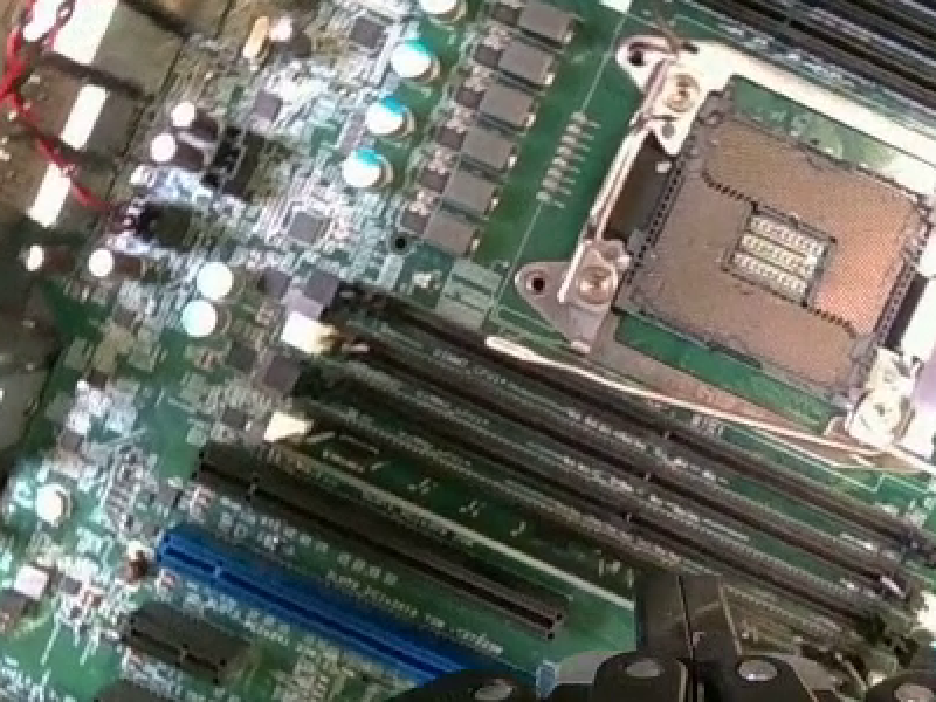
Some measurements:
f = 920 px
### the empty CPU socket seen at (x=766, y=253) how wide
Reply in plain English.
57 mm or so.

### Along the viewing direction, how far away is the empty CPU socket seen at (x=766, y=253)? Reply in plain English.
Looks like 209 mm.

